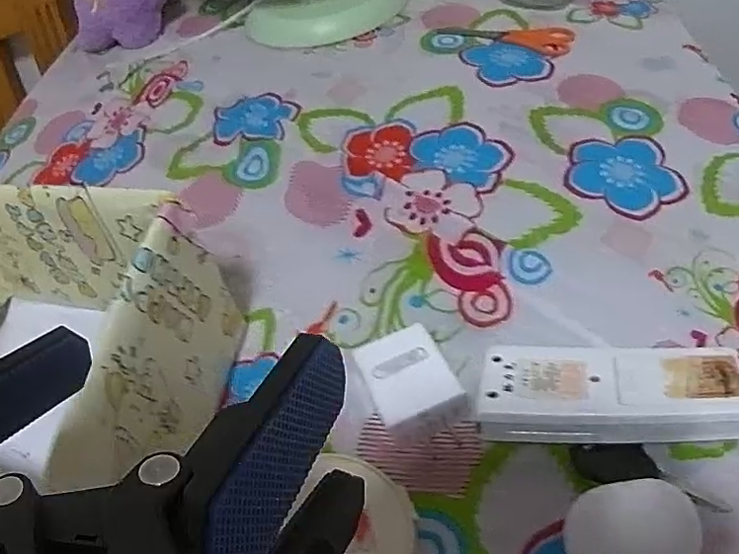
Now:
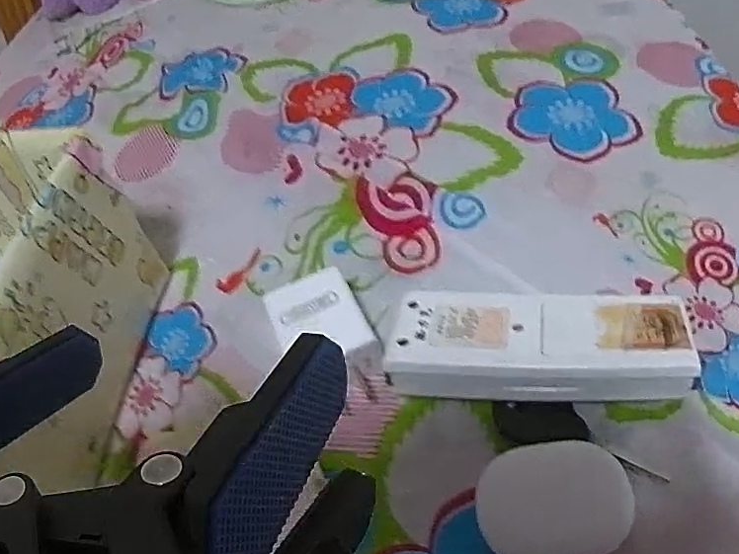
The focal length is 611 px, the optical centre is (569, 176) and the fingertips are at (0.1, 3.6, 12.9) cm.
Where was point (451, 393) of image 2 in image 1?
[532, 438]
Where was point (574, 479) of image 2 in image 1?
[649, 512]
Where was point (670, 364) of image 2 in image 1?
[729, 410]
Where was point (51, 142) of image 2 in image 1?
[135, 202]
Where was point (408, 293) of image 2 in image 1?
[489, 347]
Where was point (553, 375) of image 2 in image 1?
[626, 421]
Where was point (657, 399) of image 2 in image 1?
[716, 440]
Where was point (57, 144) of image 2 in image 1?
[143, 205]
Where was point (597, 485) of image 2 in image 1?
[669, 516]
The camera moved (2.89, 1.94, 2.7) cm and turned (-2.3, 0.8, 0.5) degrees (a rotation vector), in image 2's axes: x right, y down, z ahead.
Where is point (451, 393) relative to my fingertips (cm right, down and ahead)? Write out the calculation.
Same point in image 1: (532, 438)
Lens distortion: too large to triangulate
Depth by eye ≈ 22.2 cm
Right of the camera ≈ -4.6 cm
Down from the camera ≈ 8.4 cm
From the fingertips = (right, down, depth) - fingertips = (-4.6, 8.4, 22.2) - (0.1, 3.6, 12.9) = (-4.7, 4.8, 9.3) cm
Between the fingers? no
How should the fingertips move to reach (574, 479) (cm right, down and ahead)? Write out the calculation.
Same point in image 1: (649, 512)
Lens distortion: too large to triangulate
Depth by eye ≈ 19.6 cm
Right of the camera ≈ 0.2 cm
Down from the camera ≈ 10.7 cm
From the fingertips = (right, down, depth) - fingertips = (0.2, 10.7, 19.6) - (0.1, 3.6, 12.9) = (0.1, 7.1, 6.7) cm
Between the fingers? no
